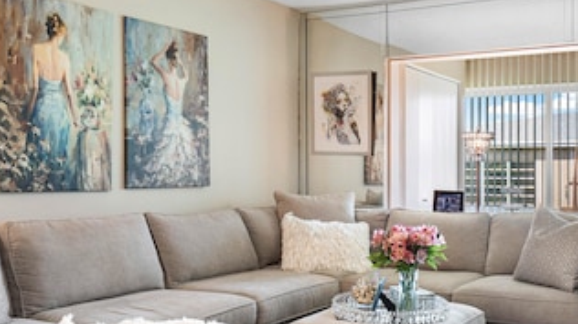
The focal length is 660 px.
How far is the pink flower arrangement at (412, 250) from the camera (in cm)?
296.7
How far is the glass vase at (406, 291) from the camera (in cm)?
299.6
